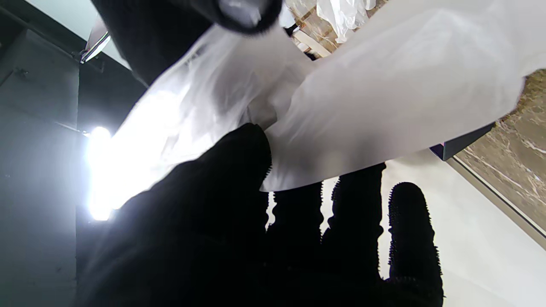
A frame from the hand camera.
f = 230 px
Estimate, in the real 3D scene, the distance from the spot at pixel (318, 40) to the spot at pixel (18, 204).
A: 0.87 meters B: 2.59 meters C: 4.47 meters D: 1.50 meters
B

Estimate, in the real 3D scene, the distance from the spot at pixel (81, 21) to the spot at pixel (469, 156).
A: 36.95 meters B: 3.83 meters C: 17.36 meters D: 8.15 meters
B

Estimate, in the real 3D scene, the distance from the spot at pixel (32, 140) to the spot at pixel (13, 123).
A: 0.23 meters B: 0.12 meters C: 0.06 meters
A

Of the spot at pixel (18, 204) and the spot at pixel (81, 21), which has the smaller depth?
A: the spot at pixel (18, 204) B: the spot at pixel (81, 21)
A

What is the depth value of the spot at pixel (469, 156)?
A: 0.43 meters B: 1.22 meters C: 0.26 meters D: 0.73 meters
A

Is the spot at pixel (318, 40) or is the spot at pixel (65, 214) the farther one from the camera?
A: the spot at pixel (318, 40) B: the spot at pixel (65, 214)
B

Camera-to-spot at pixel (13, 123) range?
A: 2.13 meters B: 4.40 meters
A

